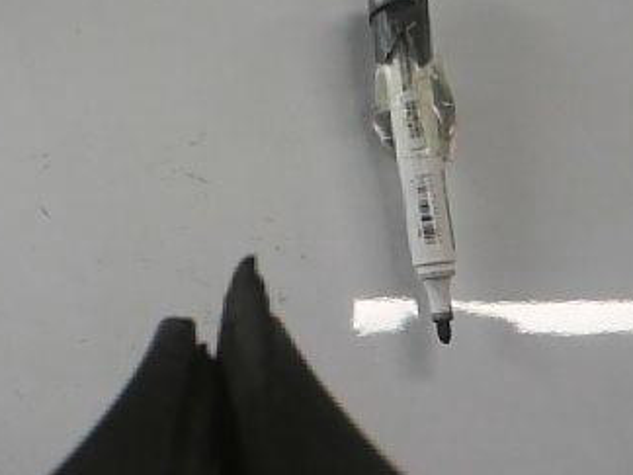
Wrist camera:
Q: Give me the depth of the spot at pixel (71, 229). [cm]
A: approx. 34.6 cm
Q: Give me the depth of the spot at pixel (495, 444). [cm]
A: approx. 34.1 cm
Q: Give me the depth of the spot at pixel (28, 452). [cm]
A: approx. 33.5 cm
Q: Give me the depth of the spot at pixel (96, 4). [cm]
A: approx. 35.8 cm
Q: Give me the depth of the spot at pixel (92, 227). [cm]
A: approx. 34.6 cm
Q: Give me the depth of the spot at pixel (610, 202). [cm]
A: approx. 35.3 cm
